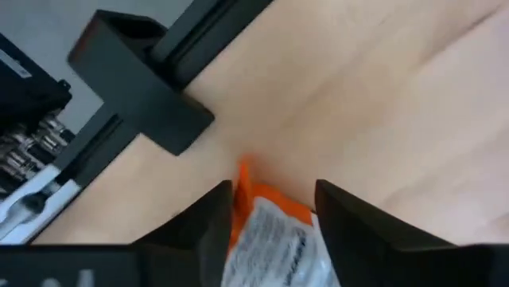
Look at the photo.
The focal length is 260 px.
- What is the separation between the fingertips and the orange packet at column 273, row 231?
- 17 millimeters
